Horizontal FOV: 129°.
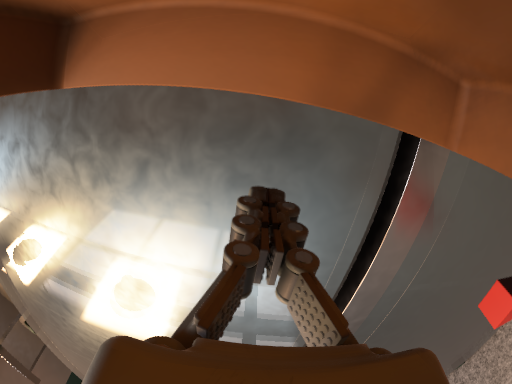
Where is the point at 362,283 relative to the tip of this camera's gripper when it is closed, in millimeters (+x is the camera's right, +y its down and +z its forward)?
(228, 188, 285)

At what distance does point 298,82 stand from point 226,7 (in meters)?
0.052

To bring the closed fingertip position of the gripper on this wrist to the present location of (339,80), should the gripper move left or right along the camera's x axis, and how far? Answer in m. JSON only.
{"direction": "right", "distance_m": 0.034}

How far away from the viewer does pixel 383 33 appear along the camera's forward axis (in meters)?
0.080

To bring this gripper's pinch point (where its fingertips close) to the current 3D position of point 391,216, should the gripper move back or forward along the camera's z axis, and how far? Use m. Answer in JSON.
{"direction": "forward", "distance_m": 0.227}

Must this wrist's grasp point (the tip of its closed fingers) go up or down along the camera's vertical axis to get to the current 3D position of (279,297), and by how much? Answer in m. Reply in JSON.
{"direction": "down", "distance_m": 0.034}

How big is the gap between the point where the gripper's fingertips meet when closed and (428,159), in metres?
0.354

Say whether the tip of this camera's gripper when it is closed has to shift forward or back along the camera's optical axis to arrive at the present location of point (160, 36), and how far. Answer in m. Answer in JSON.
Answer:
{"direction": "back", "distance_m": 0.061}

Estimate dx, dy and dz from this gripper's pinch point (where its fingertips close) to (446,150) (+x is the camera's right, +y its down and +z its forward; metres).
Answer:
(0.347, -0.090, 0.163)

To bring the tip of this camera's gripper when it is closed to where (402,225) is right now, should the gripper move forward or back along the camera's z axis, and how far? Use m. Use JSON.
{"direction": "forward", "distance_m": 0.225}

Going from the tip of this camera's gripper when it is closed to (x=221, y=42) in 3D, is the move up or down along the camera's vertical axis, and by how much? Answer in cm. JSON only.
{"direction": "up", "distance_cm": 8.4}

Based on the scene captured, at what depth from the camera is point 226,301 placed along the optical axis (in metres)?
0.066

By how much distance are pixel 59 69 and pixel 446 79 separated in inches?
9.26

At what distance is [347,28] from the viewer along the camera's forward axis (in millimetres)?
84

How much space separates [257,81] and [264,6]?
0.039 m

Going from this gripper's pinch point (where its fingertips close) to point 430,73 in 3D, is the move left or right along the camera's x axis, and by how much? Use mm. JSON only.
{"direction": "right", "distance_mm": 92}

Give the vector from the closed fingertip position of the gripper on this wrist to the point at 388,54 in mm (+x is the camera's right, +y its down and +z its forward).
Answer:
(62, -84, -61)

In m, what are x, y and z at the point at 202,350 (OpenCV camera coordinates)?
(-0.011, 0.034, 0.039)

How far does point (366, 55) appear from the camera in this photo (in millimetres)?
89

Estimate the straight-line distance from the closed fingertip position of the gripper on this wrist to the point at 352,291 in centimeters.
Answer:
43.8
